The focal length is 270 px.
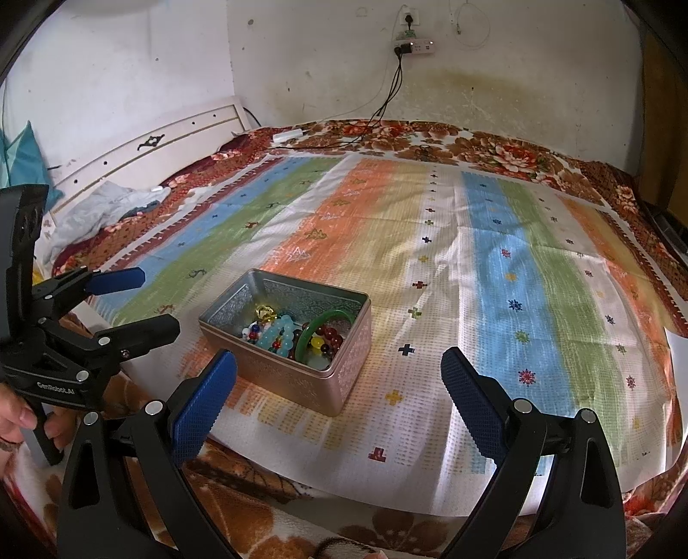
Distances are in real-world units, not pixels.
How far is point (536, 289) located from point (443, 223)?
0.210 metres

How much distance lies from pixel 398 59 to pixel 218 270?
107.7 cm

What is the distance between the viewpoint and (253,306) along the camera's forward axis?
29.2cm

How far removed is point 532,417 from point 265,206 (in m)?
0.585

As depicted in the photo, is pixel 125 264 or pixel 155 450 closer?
pixel 155 450

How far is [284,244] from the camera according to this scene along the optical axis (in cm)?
42.9

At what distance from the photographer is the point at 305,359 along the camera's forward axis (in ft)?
0.839

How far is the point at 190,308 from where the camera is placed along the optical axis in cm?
31.8

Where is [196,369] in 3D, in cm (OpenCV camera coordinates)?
(-16.0, 9.5, 24.6)

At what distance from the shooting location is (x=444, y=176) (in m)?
0.664

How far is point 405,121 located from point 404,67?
0.844 ft

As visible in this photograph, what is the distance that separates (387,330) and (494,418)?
215 millimetres

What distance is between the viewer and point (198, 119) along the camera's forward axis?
95.2 cm

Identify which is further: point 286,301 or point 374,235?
point 374,235

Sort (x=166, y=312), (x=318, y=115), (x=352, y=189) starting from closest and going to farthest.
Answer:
1. (x=166, y=312)
2. (x=352, y=189)
3. (x=318, y=115)

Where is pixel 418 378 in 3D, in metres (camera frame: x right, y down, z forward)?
(0.069, 0.089, 0.225)

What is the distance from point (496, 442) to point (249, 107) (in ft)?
5.287

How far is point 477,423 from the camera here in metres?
0.075

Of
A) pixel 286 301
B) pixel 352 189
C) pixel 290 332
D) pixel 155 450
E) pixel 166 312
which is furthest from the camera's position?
pixel 352 189

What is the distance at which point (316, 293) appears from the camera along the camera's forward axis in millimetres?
255

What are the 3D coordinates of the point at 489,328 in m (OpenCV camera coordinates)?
(0.171, 0.054, 0.272)

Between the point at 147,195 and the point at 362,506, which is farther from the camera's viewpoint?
the point at 147,195

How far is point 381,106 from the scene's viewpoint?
3.188ft
